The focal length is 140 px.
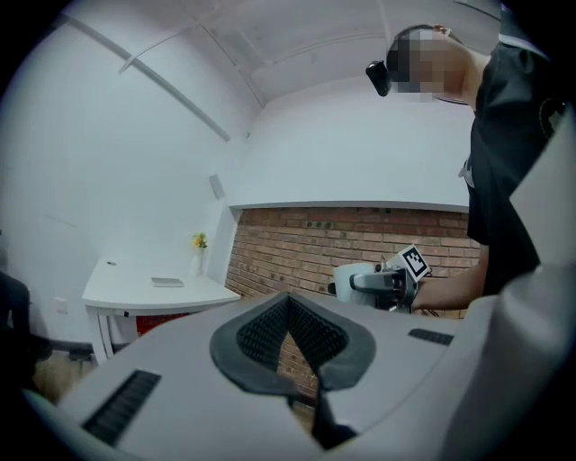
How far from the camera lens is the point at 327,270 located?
79.0 centimetres

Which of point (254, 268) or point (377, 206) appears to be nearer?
point (377, 206)

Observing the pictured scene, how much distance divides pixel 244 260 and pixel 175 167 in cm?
95.7

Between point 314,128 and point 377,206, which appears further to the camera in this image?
point 314,128

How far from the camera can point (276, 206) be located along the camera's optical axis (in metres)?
1.01

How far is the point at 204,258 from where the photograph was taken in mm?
1014

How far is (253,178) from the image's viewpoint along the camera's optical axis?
3.636ft

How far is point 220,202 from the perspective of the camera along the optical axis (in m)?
1.16

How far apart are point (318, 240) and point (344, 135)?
783 mm

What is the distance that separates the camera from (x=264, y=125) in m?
1.31

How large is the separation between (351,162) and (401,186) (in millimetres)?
331

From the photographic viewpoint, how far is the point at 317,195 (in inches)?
31.47

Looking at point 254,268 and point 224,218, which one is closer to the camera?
point 254,268

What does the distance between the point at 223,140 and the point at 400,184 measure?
155.3 centimetres

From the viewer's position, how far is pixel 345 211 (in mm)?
833

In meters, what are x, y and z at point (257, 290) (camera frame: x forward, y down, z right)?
(0.970, 0.459, -0.223)

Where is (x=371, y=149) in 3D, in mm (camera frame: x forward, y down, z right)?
(712, -518, 536)

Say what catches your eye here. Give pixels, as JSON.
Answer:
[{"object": "cup", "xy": [344, 277]}]
